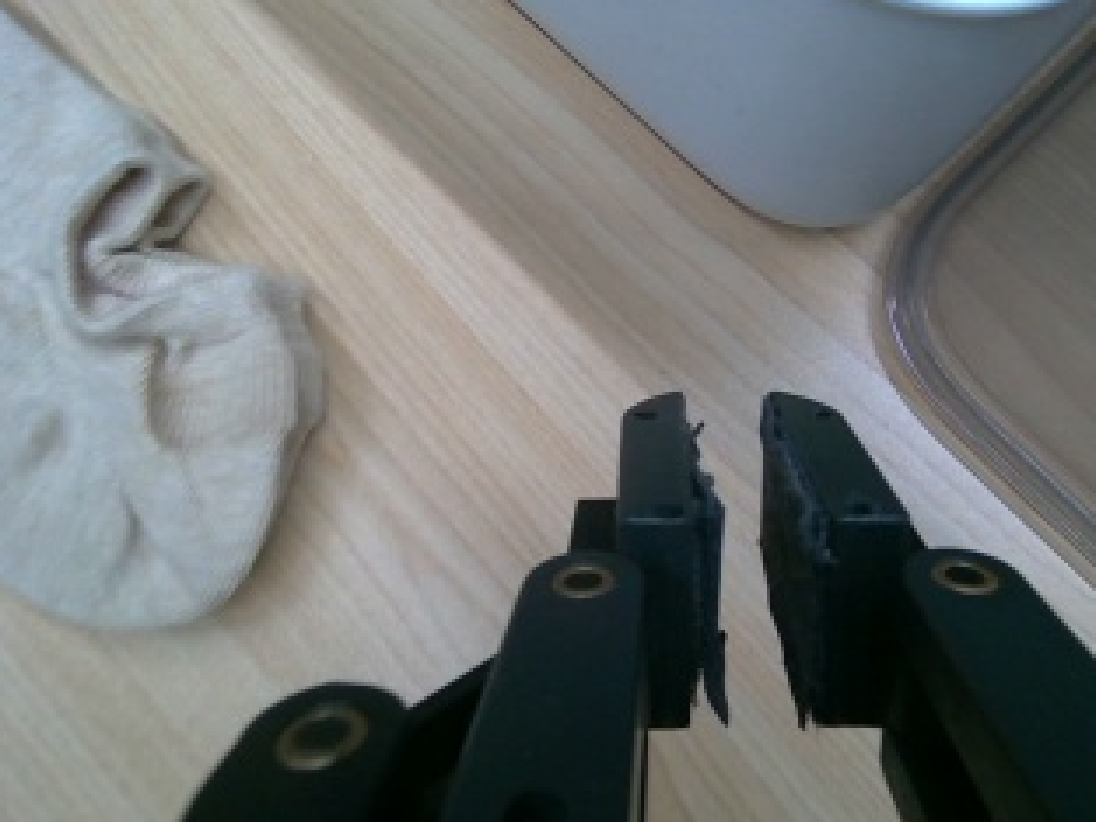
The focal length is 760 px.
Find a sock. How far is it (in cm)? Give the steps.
Pixel: (85, 404)
Endpoints: (122, 106), (122, 627)
Apparent span = 627 - 106 = 521 px
Physical span ~ 11.5 cm
Depth = focal length * physical span / apparent span = 760 * 11.5 / 521 = 16.8 cm
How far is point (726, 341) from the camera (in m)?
0.17
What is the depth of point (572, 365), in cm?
16.5
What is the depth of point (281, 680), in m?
0.15
